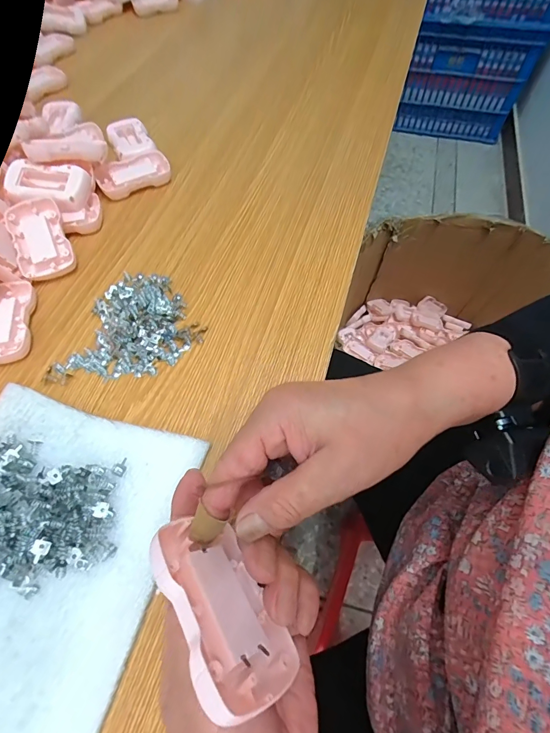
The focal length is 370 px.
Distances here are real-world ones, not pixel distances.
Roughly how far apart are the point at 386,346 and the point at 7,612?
90.6 cm

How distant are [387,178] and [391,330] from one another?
2.895 ft

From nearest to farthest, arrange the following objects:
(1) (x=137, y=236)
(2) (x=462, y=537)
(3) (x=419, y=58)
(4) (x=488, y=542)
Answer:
(4) (x=488, y=542) → (2) (x=462, y=537) → (1) (x=137, y=236) → (3) (x=419, y=58)

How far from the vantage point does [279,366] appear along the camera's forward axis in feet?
1.098

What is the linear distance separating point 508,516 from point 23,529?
0.328m

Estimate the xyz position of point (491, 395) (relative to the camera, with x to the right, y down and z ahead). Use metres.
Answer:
(0.130, 0.017, 0.224)

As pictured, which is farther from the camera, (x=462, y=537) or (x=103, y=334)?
(x=103, y=334)

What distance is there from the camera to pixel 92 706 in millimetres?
216

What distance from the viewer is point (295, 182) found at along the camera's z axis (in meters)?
0.471

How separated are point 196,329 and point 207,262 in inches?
3.68

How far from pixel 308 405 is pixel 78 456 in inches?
7.87

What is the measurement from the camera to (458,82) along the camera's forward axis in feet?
4.688

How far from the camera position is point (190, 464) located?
28.2 centimetres

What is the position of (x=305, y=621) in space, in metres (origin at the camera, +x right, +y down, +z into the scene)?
(0.016, 0.133, 0.193)

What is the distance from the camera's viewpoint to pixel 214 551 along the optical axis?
20.1 cm

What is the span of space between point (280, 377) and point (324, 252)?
164 mm

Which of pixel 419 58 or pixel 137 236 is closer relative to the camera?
pixel 137 236

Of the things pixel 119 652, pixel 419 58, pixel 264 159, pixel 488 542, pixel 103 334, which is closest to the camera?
pixel 119 652

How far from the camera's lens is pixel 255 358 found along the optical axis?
339 millimetres

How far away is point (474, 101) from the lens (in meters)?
1.481

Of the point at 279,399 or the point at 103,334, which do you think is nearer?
the point at 279,399

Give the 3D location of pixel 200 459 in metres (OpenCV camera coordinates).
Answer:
(-0.058, 0.072, 0.284)

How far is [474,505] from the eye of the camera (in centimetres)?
29.2
